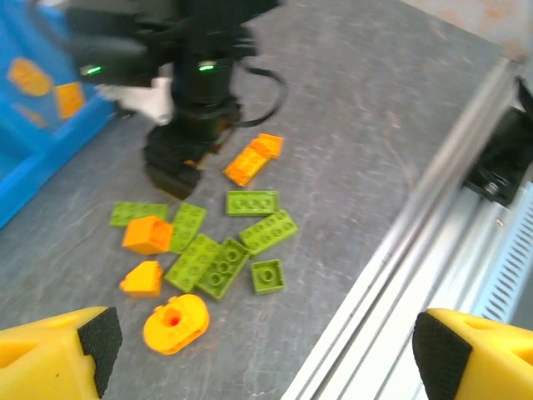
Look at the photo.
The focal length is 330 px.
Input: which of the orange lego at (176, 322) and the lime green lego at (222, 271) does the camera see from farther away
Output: The lime green lego
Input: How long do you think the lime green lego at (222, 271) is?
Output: Around 0.066 m
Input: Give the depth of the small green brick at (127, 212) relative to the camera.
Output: Around 0.397 m
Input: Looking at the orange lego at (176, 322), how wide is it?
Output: Around 0.064 m
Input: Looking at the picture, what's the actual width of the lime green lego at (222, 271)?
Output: Around 0.030 m
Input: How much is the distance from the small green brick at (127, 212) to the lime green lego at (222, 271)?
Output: Around 0.140 m
